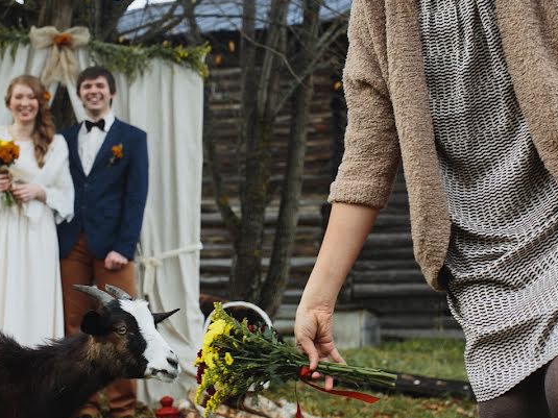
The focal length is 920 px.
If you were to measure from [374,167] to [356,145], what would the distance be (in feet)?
0.26

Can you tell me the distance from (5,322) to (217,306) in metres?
3.91

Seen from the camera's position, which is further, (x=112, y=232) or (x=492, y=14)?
(x=112, y=232)

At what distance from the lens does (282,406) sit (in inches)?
251

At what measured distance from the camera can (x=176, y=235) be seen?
286 inches

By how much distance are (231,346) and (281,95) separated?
8162mm

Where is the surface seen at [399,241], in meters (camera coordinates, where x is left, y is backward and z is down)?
(-1.86, -14.39, 0.50)

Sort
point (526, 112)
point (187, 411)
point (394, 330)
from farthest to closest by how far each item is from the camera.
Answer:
point (394, 330), point (187, 411), point (526, 112)

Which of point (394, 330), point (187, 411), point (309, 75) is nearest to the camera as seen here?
point (187, 411)

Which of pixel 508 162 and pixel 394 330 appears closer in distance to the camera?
pixel 508 162

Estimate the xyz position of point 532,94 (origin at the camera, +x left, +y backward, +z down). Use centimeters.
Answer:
(-53, -198, -24)

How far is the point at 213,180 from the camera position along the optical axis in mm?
8968

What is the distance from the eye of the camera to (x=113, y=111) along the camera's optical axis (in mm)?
6956

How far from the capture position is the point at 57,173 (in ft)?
20.4

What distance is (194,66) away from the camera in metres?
7.37

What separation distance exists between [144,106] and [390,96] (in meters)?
5.14

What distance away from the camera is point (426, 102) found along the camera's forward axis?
2151mm

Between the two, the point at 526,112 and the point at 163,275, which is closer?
the point at 526,112

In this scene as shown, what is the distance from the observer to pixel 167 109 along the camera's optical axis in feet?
23.9

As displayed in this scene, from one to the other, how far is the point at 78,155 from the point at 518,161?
483 centimetres

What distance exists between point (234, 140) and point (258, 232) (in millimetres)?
5426

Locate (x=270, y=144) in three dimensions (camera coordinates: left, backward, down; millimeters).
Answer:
(82, -8810, -620)

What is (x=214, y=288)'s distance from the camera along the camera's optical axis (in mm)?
13839
